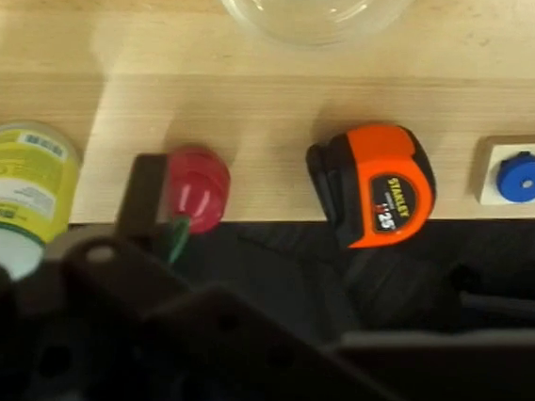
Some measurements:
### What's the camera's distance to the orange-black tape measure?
44.9 centimetres

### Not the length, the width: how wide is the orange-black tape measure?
7.4 centimetres

